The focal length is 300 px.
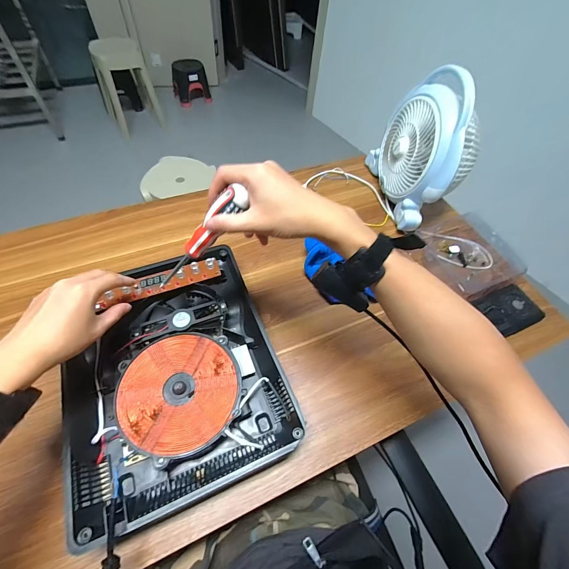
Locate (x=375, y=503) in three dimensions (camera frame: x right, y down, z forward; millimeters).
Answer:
(187, 451, 622)

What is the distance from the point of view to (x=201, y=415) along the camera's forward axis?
38.3cm

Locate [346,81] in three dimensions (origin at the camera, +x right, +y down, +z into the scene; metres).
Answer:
(0.412, -1.346, 2.001)

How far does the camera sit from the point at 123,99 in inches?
85.26

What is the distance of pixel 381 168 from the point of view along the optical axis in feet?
2.368

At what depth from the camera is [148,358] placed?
0.416 metres

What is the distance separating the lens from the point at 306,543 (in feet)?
1.397

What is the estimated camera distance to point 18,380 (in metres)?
0.282

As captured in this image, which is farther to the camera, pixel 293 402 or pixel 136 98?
pixel 136 98

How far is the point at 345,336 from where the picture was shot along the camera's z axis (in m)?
0.502

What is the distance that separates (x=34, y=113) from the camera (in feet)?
6.104

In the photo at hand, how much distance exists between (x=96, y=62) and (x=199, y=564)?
2380 mm

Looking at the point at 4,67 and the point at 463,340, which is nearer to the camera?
the point at 463,340

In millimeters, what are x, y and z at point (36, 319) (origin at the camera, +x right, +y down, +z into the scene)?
(-259, 37, 315)

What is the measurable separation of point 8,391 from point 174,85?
2.632m

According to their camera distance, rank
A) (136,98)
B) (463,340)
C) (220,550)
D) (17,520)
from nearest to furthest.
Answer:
1. (463,340)
2. (17,520)
3. (220,550)
4. (136,98)

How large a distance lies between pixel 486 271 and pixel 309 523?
58.7cm

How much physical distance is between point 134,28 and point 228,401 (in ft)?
9.174

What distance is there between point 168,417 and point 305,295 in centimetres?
28.8

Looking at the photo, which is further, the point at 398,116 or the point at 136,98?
the point at 136,98

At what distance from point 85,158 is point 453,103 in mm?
2378

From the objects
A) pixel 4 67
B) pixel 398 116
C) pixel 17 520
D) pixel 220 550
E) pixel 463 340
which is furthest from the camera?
pixel 4 67

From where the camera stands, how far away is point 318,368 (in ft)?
1.575
